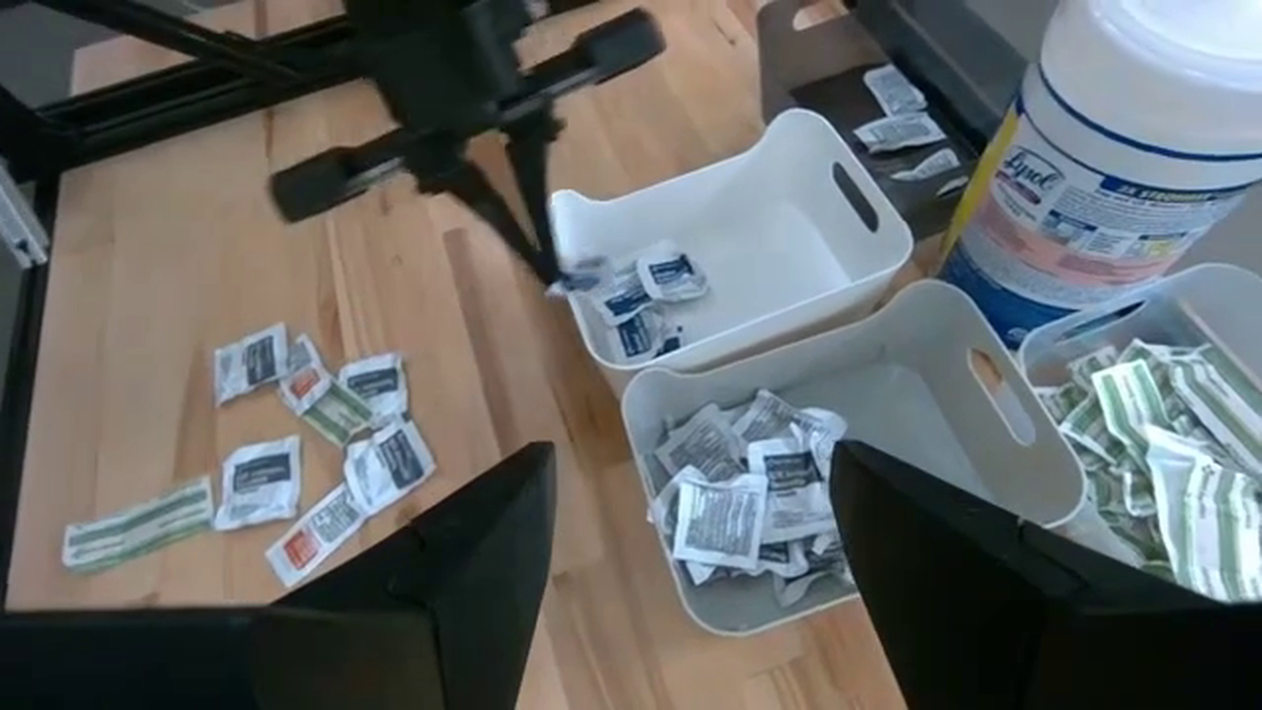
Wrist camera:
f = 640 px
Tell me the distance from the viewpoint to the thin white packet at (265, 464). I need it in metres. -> Looks like 0.415 metres.
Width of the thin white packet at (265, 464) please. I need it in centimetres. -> roughly 5.1 centimetres
